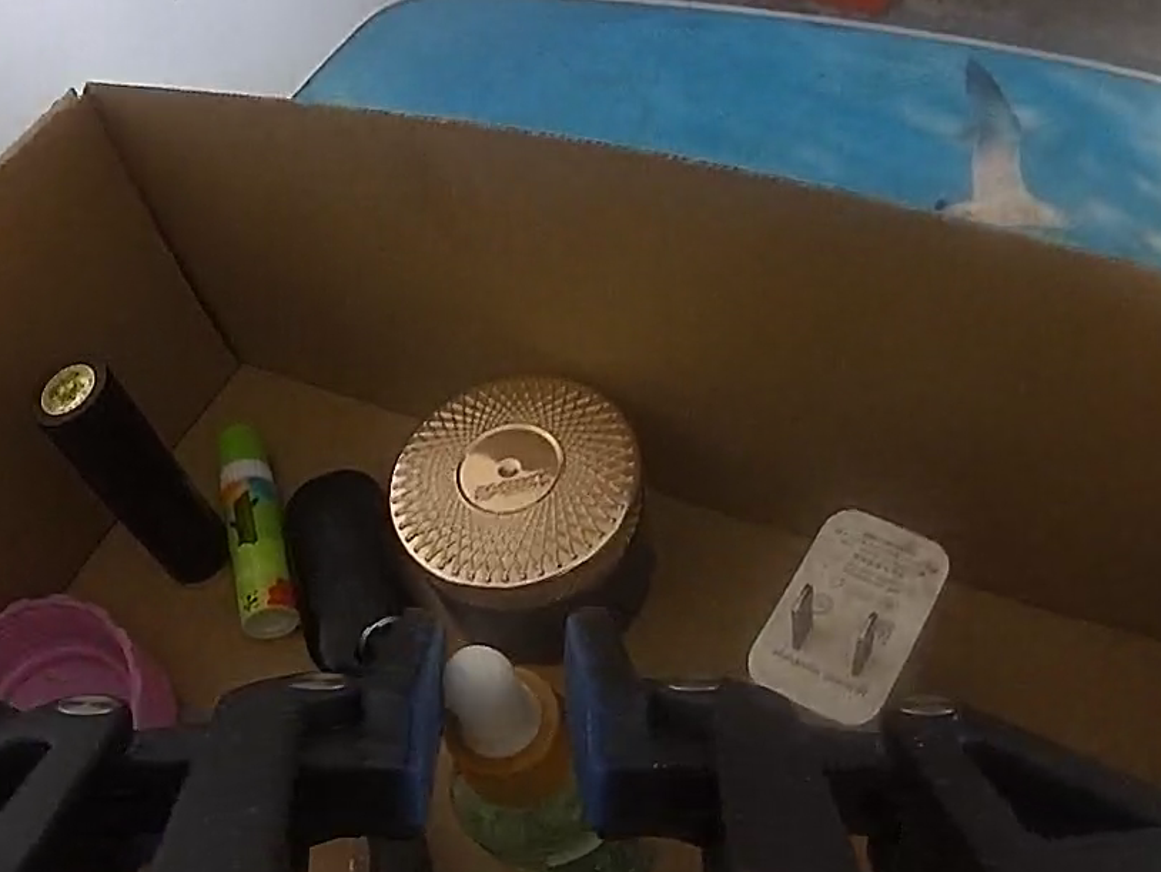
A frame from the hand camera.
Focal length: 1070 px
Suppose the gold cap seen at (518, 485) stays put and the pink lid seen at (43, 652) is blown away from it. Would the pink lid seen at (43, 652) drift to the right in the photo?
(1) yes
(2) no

2

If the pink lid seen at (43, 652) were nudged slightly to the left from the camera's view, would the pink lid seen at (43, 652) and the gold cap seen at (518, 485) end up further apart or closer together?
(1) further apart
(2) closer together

1

